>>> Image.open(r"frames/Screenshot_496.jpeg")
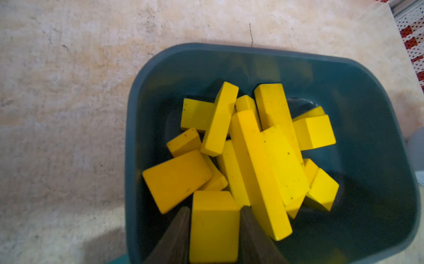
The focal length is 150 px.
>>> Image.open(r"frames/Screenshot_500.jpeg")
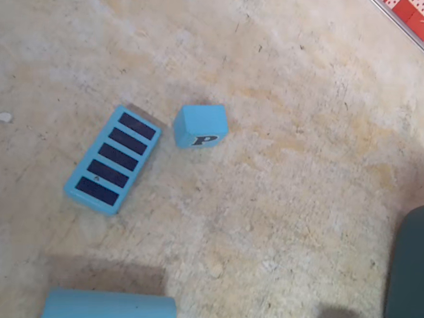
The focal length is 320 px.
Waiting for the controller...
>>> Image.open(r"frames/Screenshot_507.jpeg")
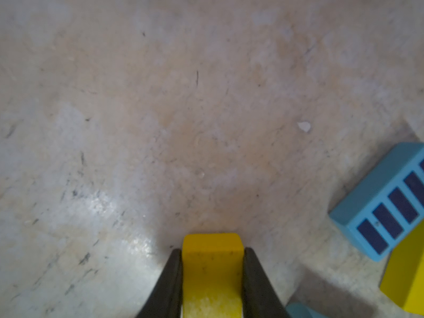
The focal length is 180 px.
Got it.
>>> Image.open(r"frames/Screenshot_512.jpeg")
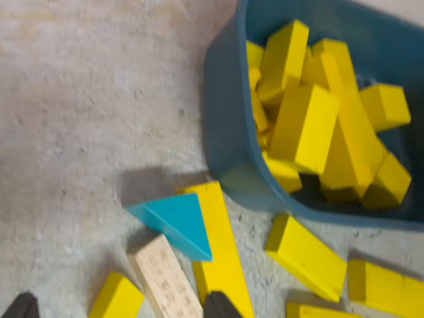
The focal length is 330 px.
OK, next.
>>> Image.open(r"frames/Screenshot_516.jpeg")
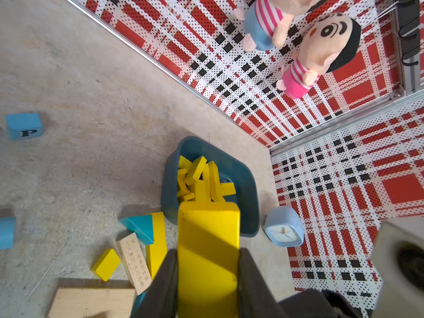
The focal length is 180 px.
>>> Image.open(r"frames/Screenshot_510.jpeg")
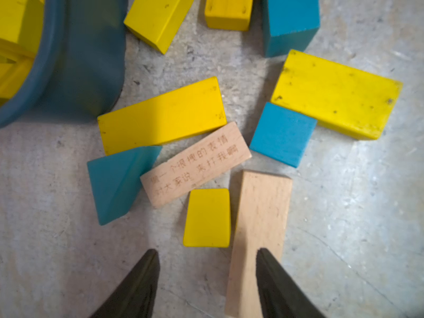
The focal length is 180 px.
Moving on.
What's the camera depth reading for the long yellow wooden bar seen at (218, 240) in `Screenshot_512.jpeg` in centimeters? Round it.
Around 24 centimeters
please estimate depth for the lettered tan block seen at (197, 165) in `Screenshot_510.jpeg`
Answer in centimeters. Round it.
Around 12 centimeters
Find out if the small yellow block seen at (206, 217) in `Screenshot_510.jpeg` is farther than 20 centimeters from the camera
No
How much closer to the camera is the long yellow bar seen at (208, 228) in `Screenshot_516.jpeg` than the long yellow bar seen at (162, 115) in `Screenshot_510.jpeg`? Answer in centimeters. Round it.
3 centimeters
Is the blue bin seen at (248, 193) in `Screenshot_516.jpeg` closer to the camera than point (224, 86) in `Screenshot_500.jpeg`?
No
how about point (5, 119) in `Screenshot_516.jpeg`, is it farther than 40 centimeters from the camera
No
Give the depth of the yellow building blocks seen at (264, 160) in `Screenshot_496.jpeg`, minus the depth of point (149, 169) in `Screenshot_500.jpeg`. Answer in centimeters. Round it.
-11 centimeters
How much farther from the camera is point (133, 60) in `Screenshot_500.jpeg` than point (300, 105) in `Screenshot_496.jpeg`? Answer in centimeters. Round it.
4 centimeters
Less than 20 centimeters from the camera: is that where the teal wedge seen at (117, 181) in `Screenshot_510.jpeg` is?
Yes
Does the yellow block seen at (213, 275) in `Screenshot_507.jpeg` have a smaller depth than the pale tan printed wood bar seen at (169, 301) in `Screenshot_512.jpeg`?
Yes
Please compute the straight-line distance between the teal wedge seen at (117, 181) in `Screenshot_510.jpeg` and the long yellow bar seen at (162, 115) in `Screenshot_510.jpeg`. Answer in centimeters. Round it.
Around 5 centimeters
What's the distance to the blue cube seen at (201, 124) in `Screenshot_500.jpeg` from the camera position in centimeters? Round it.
Around 21 centimeters
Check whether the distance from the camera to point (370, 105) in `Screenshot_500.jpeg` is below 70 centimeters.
Yes
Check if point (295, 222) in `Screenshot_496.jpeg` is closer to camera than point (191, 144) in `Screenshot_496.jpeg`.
No
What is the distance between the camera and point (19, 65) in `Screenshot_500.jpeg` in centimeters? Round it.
Around 22 centimeters
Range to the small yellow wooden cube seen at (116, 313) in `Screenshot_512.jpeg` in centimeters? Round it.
Around 18 centimeters
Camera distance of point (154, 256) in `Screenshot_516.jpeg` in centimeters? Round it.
Around 28 centimeters
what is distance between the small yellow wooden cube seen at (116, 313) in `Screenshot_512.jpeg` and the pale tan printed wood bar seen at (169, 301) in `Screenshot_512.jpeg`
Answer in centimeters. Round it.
Around 4 centimeters
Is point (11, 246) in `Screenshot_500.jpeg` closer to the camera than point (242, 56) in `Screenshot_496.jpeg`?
No
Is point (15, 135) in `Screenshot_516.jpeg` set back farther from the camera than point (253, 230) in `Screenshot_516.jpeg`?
No
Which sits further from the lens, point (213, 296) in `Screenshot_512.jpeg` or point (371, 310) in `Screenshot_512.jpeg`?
Point (371, 310) in `Screenshot_512.jpeg`
